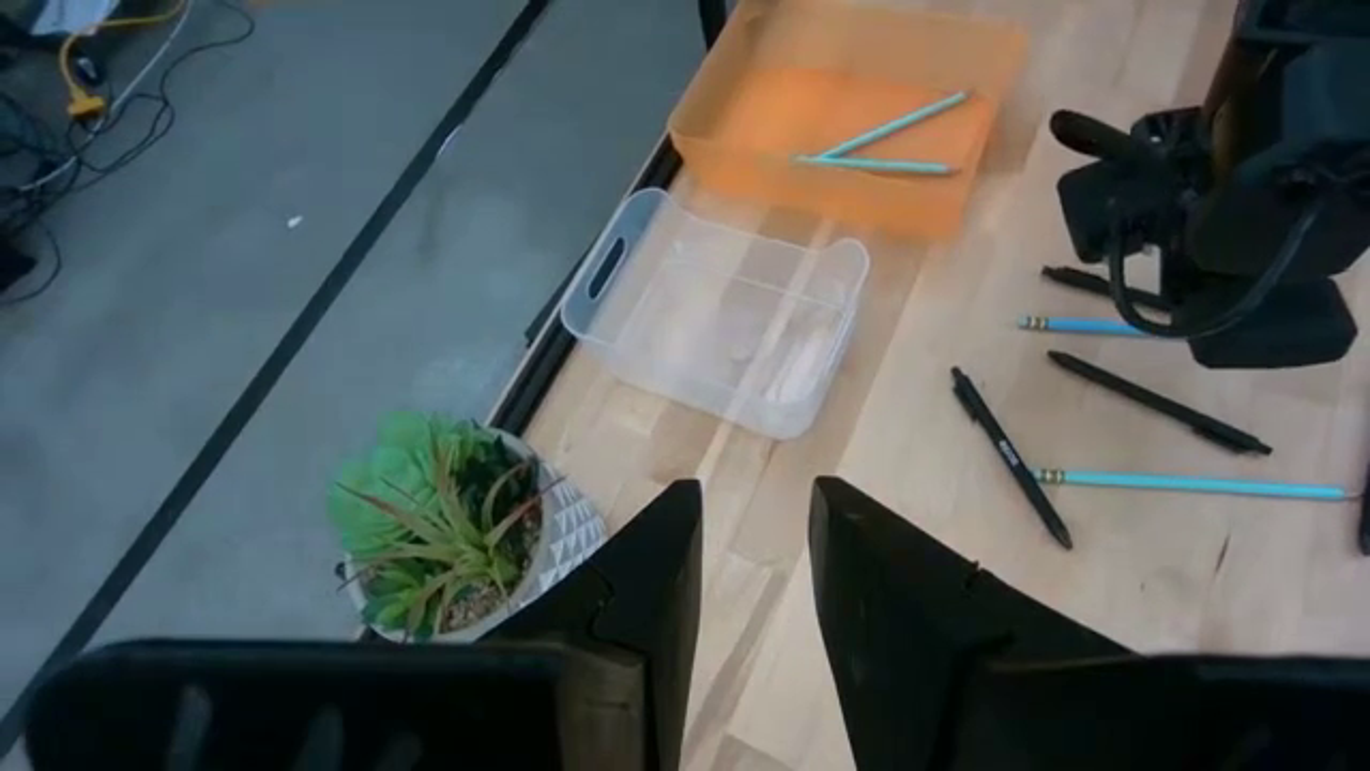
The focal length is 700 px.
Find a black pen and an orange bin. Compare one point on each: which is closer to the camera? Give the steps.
Black pen: pixel (964, 386), depth ≈ 50.1 cm
Orange bin: pixel (820, 67), depth ≈ 67.5 cm
Depths: 50.1 < 67.5
Closer: black pen
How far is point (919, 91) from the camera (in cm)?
63.8
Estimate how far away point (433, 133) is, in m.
2.012
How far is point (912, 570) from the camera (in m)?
0.073
